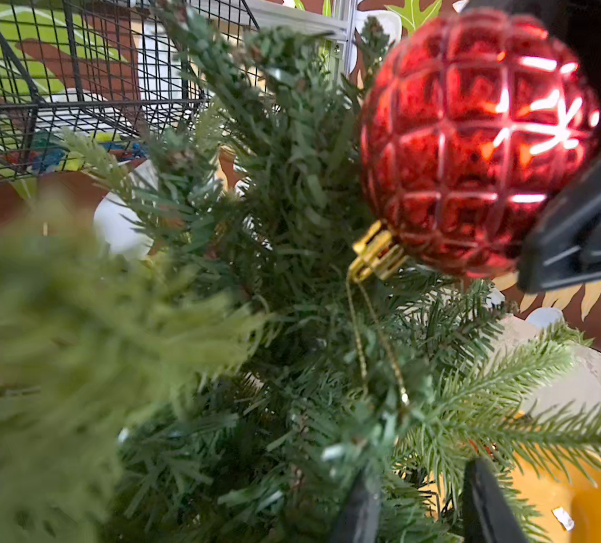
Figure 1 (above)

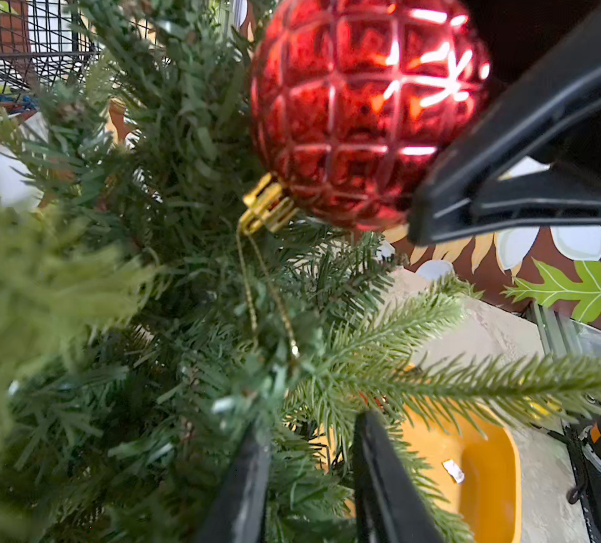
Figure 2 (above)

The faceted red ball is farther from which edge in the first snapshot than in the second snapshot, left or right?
left
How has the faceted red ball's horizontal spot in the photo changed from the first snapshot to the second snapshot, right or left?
left
